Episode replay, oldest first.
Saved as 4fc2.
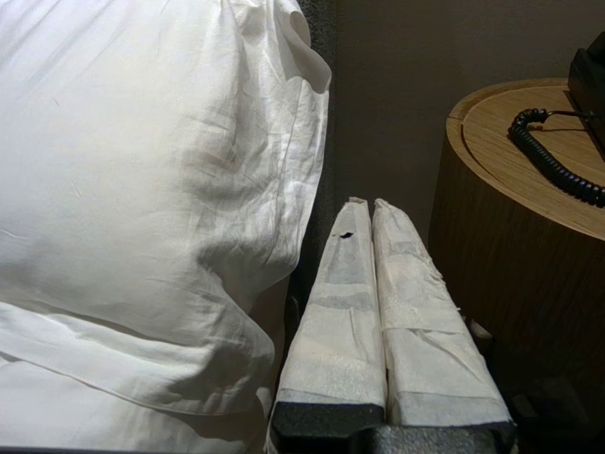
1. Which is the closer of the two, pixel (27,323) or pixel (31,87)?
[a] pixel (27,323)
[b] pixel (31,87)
a
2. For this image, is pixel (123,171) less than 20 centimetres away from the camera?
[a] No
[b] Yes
a
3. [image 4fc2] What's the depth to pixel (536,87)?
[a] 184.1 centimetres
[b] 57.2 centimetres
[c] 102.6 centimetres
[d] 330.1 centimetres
b
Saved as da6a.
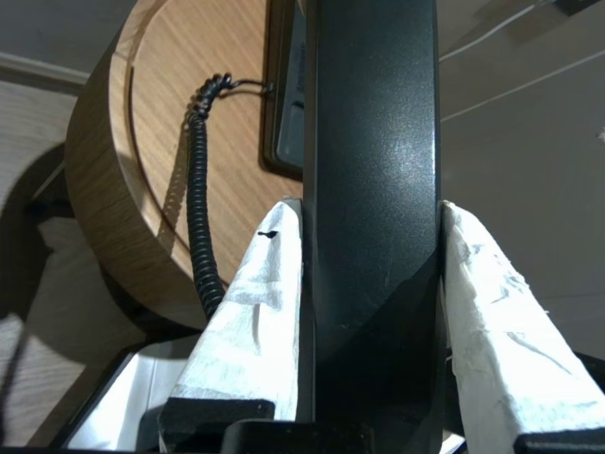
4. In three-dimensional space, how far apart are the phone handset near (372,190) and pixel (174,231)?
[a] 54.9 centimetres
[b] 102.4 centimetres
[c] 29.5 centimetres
c
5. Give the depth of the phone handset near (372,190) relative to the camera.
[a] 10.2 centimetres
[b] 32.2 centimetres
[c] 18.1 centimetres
a
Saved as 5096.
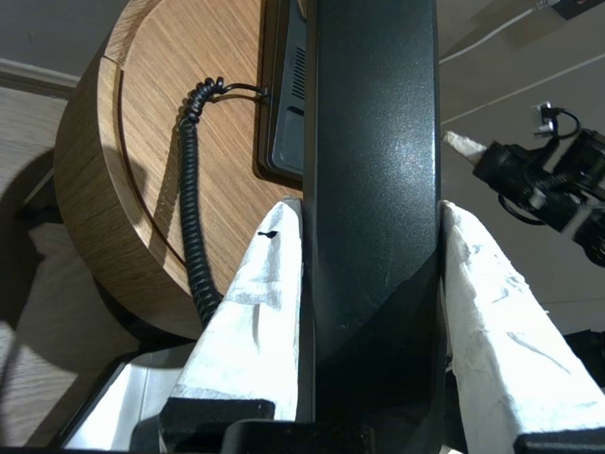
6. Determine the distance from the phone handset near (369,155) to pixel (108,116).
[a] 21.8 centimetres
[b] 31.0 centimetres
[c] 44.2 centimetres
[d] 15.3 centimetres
b
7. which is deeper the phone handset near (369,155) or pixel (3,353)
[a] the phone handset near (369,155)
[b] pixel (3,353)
b
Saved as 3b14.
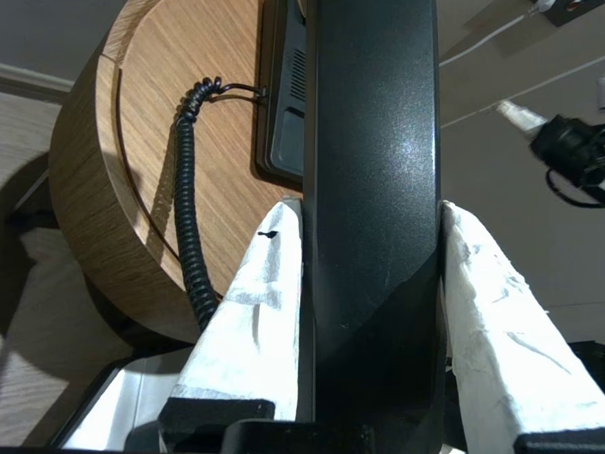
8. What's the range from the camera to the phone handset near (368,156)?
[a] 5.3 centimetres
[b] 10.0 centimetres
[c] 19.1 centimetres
b
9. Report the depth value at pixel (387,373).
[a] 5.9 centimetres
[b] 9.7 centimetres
b
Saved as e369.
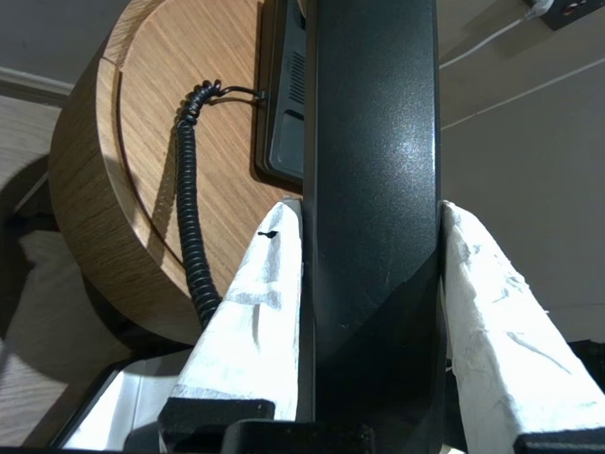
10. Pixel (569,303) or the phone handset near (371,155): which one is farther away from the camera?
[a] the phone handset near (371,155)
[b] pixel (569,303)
b
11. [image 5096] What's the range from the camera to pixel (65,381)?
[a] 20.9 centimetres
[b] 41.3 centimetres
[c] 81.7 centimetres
c
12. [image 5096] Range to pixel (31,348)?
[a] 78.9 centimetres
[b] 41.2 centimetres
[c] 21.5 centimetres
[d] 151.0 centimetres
a
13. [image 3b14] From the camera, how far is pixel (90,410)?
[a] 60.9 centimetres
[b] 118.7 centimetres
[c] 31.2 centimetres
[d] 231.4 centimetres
a
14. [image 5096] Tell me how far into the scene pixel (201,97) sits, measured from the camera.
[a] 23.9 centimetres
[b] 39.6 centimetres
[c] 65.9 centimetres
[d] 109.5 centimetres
b
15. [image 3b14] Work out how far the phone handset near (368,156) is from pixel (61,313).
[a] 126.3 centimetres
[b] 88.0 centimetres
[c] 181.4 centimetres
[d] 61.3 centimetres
b
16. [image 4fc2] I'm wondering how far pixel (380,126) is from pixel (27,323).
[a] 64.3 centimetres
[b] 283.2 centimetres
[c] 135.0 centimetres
a
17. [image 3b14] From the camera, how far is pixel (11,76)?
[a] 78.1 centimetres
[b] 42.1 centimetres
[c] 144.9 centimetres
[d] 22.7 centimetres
a
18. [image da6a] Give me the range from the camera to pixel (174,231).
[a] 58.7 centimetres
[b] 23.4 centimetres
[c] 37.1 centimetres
c
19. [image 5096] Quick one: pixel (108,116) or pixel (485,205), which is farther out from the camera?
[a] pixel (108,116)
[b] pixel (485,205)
b
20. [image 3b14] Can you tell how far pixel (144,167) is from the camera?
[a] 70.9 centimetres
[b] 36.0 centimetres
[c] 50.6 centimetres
b
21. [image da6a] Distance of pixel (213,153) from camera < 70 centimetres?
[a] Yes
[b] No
a
